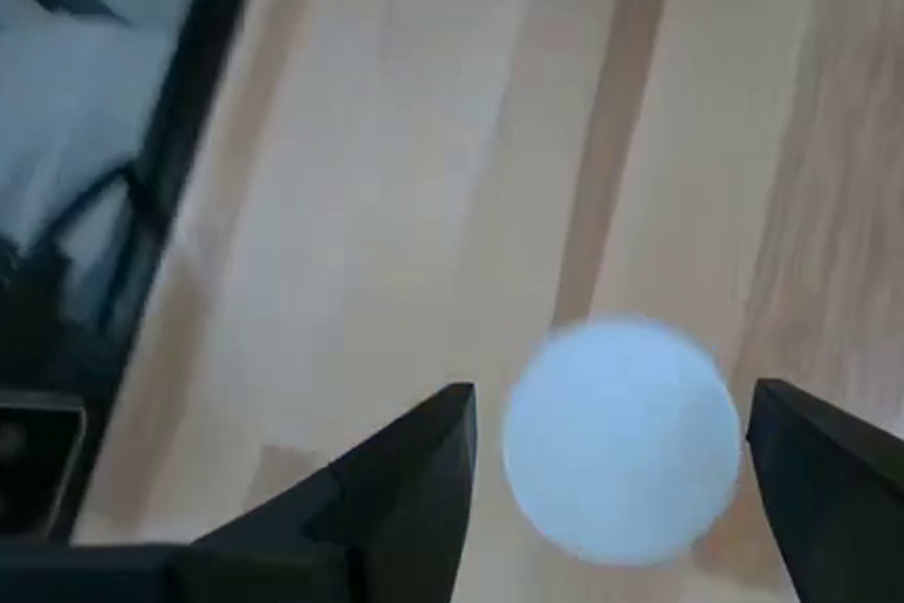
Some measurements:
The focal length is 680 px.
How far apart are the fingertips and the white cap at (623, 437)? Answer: 0.8 cm away.
